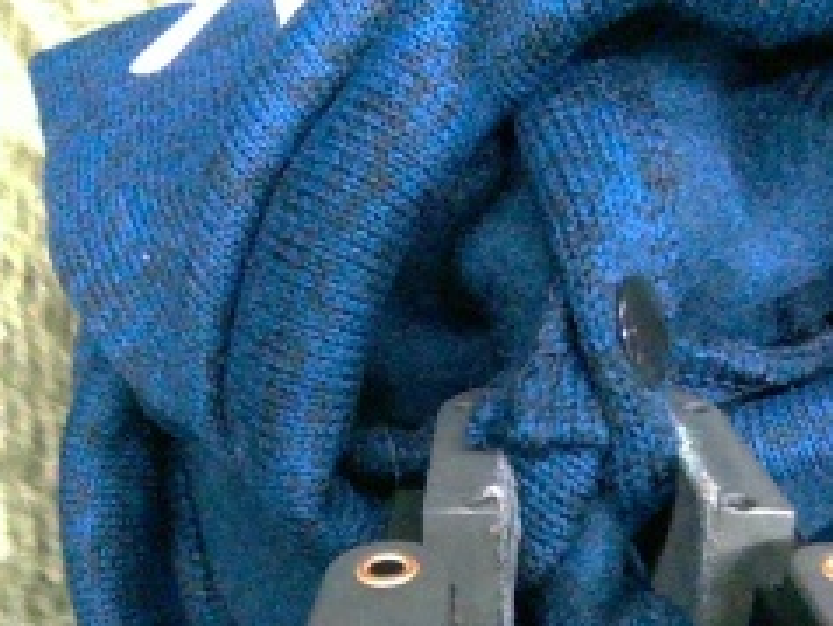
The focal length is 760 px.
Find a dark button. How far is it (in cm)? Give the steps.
Pixel: (638, 306)
Opposite edges: (627, 282), (660, 381)
Size in pixels = sqrt((660 - 627)**2 + (381 - 282)**2) = 104 px
True size ~ 1.2 cm
Distance = focal length * true size / size in pixels = 760 * 1.2 / 104 = 8.8 cm
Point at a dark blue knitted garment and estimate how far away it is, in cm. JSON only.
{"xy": [365, 201], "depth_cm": 8.5}
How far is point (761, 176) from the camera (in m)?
0.095
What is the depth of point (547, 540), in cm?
8.7
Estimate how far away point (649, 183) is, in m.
0.088
